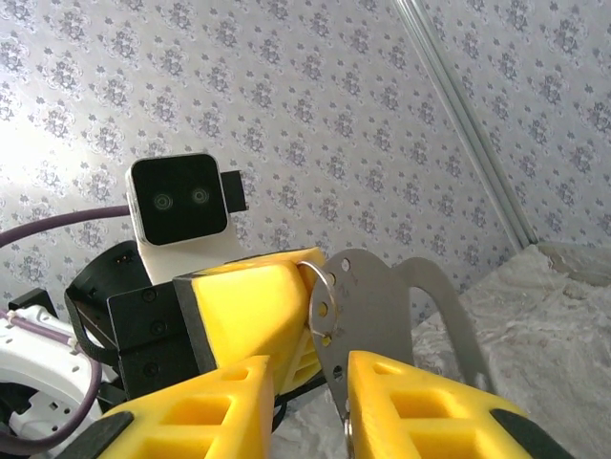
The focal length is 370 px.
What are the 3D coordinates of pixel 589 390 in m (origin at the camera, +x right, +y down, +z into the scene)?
(0.333, 0.189, 0.435)

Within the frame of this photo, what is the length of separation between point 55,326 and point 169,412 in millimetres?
377

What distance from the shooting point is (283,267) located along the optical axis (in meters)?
0.109

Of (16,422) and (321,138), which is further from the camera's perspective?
(321,138)

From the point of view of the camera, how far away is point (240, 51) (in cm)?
71.3

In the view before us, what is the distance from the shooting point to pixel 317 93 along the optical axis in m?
0.748

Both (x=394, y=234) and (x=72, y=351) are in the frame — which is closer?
(x=72, y=351)

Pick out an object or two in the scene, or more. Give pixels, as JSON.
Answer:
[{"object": "keyring", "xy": [321, 276]}, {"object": "metal tag", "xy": [381, 288]}]

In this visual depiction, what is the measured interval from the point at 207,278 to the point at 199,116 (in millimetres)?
652

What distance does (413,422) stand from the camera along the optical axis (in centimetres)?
6.1

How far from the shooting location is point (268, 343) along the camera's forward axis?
10.7 centimetres

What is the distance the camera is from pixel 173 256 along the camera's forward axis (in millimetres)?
183

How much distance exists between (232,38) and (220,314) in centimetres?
72.1

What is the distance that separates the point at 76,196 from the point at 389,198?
603mm

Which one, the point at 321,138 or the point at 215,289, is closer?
the point at 215,289

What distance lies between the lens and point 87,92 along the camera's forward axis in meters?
0.663

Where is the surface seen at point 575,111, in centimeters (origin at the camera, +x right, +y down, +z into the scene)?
(42.9, -18.9, 59.0)

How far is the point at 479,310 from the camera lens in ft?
2.264
